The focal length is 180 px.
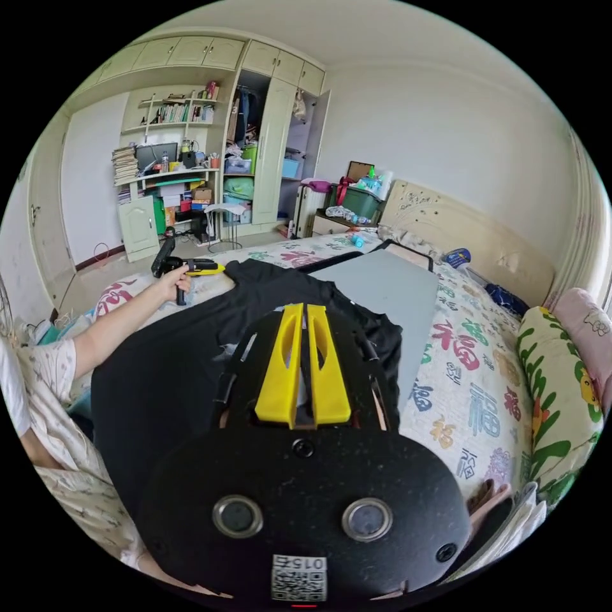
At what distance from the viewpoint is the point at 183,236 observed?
2.41 meters

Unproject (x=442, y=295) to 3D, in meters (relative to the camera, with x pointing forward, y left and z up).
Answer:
(0.899, -0.821, 0.086)

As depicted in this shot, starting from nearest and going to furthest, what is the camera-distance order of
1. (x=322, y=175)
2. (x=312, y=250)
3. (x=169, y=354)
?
(x=169, y=354)
(x=312, y=250)
(x=322, y=175)

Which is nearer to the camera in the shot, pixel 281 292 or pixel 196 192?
pixel 281 292

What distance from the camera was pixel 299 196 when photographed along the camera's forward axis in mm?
2407

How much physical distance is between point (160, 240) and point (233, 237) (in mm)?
1176

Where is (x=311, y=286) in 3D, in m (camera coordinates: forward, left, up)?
(0.658, -0.020, 0.085)

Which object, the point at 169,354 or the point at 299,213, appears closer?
the point at 169,354

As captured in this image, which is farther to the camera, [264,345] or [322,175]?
[322,175]

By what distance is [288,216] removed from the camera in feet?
10.53

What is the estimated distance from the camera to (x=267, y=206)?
105.67 inches

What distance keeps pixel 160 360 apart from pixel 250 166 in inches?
114.89

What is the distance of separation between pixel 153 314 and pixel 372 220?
2465 millimetres

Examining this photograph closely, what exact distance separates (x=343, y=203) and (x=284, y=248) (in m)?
1.58

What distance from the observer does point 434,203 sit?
161.6cm

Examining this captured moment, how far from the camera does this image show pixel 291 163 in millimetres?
2496

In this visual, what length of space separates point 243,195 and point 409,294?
2.73m

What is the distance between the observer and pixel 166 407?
255mm

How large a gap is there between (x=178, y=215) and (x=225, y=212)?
0.75 metres

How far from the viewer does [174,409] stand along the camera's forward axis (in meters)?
0.26

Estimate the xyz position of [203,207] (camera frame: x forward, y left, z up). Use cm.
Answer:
(205.8, 145.5, 144.2)

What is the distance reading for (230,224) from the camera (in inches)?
99.35

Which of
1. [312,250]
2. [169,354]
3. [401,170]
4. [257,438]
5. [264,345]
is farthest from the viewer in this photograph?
[401,170]
